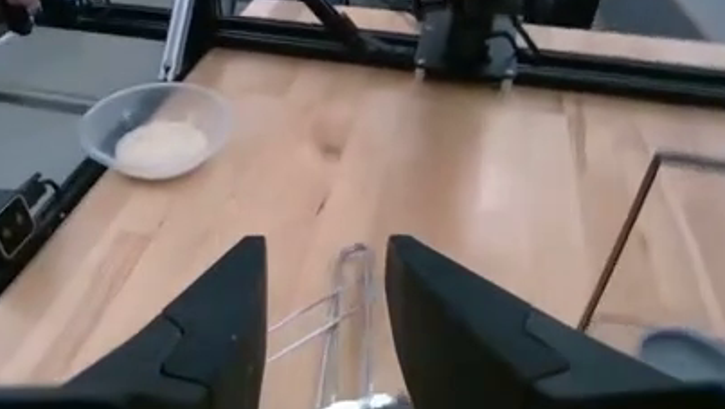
(1) Report the depth value at the spot at pixel [697, 114]. Use a full sentence.
Solution: Along the camera's viewing axis, the spot at pixel [697, 114] is 73.7 cm out.
(2) Judging by depth only, is the spot at pixel [38, 354] nearer to the viewer than the spot at pixel [108, 373]?
Solution: No.
(3) Which is nearer to us in this shot, the spot at pixel [155, 269] or the spot at pixel [394, 195]? Use a full sentence.
Solution: Between the spot at pixel [155, 269] and the spot at pixel [394, 195], the one closer to the camera is the spot at pixel [155, 269].
(4) Which of the spot at pixel [317, 330] and the spot at pixel [263, 199] is the camera farther from? Use a full sentence.
Solution: Of the spot at pixel [317, 330] and the spot at pixel [263, 199], the one sitting further away is the spot at pixel [263, 199].
(5) Measure the spot at pixel [108, 373] to the spot at pixel [697, 114], straight line. Use a full sentence.
Solution: Between the spot at pixel [108, 373] and the spot at pixel [697, 114], the distance is 80.8 cm.
